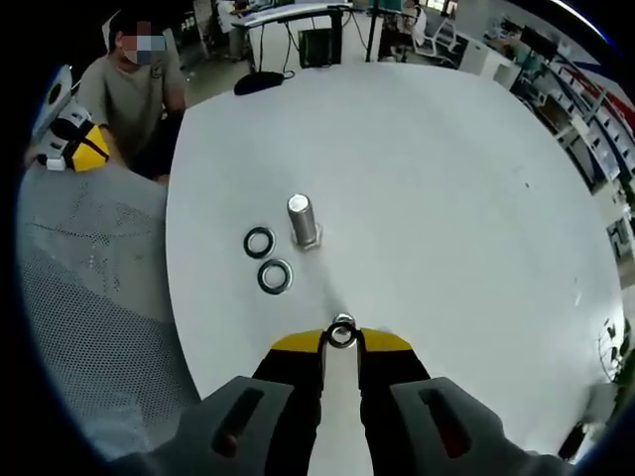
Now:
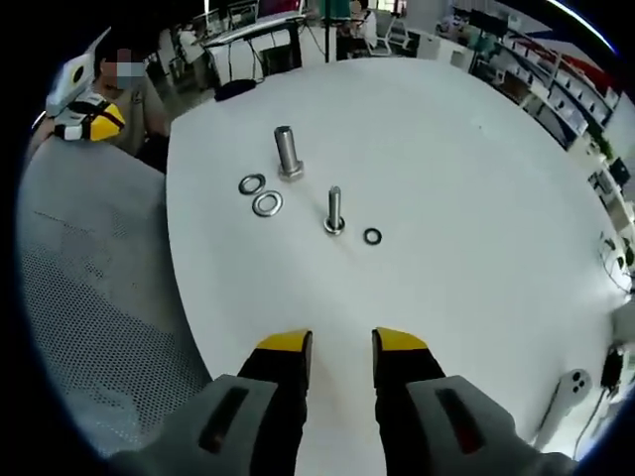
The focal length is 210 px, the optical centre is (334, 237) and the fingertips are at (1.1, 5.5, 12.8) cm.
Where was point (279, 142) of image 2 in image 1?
[294, 217]
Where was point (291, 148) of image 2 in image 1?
[309, 221]
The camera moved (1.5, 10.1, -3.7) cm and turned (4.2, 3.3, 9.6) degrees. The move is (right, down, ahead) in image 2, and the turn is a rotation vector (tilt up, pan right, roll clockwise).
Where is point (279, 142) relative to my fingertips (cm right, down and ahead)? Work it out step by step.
In image 1: (294, 217)
Lens distortion: too large to triangulate
Estimated depth ≈ 19.6 cm
Right of the camera ≈ -5.7 cm
Down from the camera ≈ -9.9 cm
From the fingertips = (right, down, depth) - fingertips = (-5.7, -9.9, 19.6) - (1.1, 5.5, 12.8) = (-6.8, -15.4, 6.8) cm
Between the fingers? no
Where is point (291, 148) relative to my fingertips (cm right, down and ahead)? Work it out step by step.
In image 1: (309, 221)
Lens distortion: too large to triangulate
Estimated depth ≈ 20.6 cm
Right of the camera ≈ -4.6 cm
Down from the camera ≈ -9.5 cm
From the fingertips = (right, down, depth) - fingertips = (-4.6, -9.5, 20.6) - (1.1, 5.5, 12.8) = (-5.7, -15.0, 7.8) cm
Between the fingers? no
